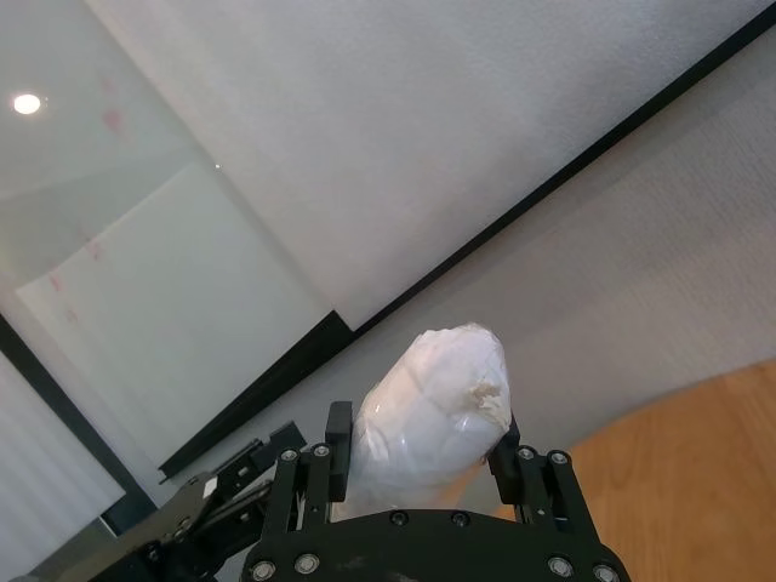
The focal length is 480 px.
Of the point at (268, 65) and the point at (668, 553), the point at (668, 553) is lower.
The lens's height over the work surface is 264 mm.
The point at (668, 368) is 24 mm above the work surface.
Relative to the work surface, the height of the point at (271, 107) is 528 mm.
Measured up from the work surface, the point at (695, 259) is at 112 mm.
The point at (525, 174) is 266 mm above the work surface.
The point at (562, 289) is 148 mm above the work surface.
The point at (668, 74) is 254 mm above the work surface.
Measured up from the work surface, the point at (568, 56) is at 316 mm.
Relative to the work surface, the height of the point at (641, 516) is 0 mm.
